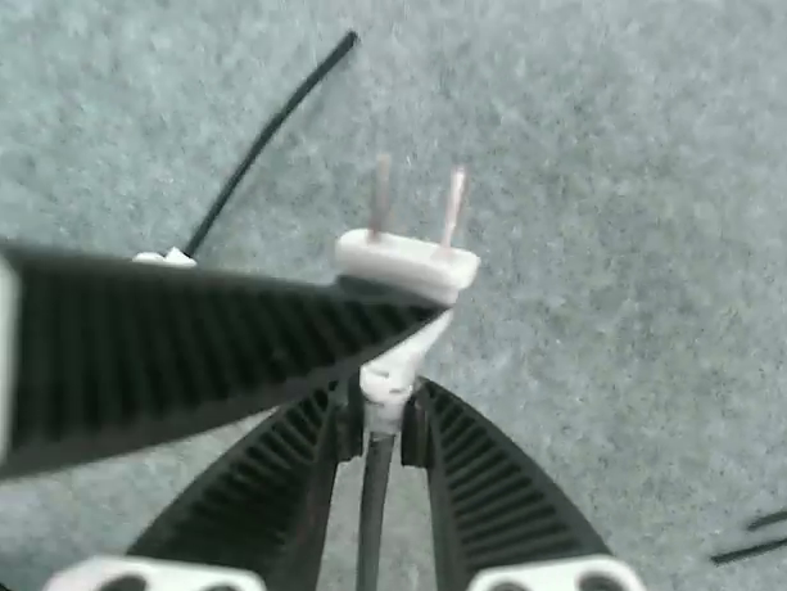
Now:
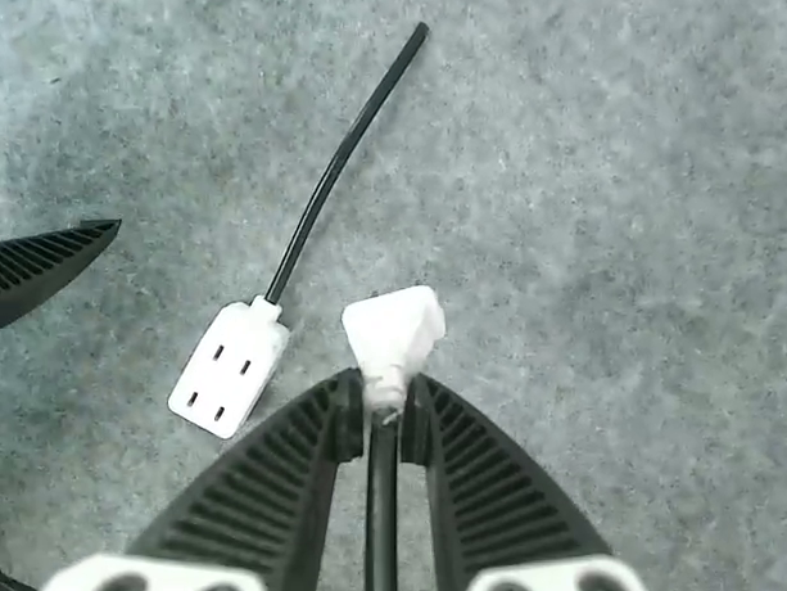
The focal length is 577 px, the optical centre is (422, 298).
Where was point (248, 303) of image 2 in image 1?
[163, 255]
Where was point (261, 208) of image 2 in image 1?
[188, 170]
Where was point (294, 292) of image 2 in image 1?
[210, 250]
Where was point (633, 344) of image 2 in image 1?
[505, 331]
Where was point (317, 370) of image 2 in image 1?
hidden
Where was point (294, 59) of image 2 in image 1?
[235, 42]
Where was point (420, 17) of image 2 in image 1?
[351, 25]
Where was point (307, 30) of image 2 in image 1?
[250, 19]
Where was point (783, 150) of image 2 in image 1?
[637, 184]
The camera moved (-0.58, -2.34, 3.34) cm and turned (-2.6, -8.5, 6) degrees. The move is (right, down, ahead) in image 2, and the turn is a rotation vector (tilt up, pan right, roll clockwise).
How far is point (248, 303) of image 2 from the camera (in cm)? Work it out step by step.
Match in image 1: (163, 255)
Lens distortion: small
Without the rotation = (163, 255) rotated by (2.6, 8.5, -6) degrees = (255, 253)
Shift in y = 253 - 303 = -50 px
Pixels from centre = 253 - 298 = -45 px
Depth = (focal length * move down - pixels from centre * move ahead) / shift = (577 * (-2.34) - (-45) * 3.34) / (-50) = (-1350.18 - (-150.3)) / (-50) = -1199.88 / (-50) = 24.0 cm
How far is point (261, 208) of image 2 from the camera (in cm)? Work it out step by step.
Match in image 1: (188, 170)
Lens distortion: small
Without the rotation = (188, 170) rotated by (2.6, 8.5, -6) degrees = (268, 169)
Shift in y = 169 - 208 = -39 px
Pixels from centre = 169 - 298 = -129 px
Depth = (focal length * move down - pixels from centre * move ahead) / shift = (577 * (-2.34) - (-129) * 3.34) / (-39) = (-1350.18 - (-430.86)) / (-39) = -919.32 / (-39) = 23.6 cm
